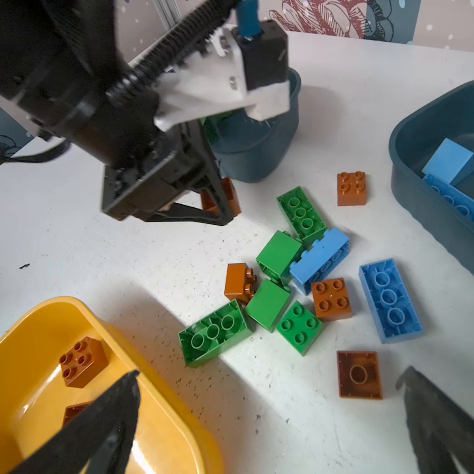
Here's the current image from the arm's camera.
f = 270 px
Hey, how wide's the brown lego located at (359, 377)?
Approximately 3.3 cm.
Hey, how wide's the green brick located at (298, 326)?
Approximately 3.2 cm.
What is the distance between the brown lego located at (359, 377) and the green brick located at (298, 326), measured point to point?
Best guess: 6.0 cm.
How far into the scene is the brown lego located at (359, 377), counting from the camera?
Somewhere near 21.1 cm.
